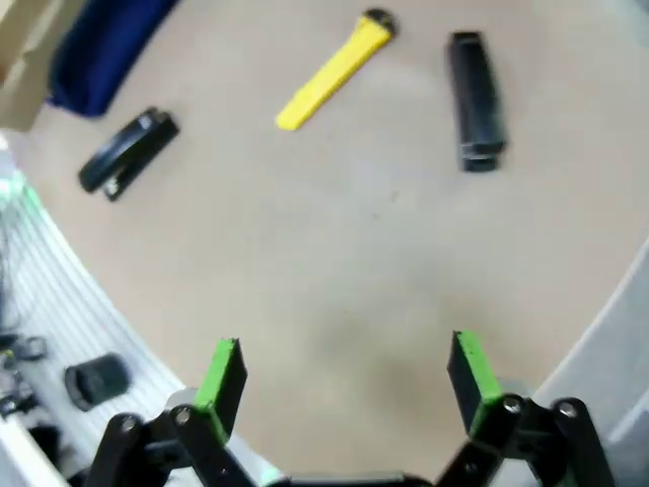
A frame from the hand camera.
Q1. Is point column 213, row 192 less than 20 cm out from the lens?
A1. no

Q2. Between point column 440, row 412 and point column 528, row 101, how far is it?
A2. Somewhere around 29.3 cm.

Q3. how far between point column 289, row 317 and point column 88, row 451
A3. Just about 63.0 cm.

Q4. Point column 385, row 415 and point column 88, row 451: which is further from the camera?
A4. Point column 88, row 451, by depth.

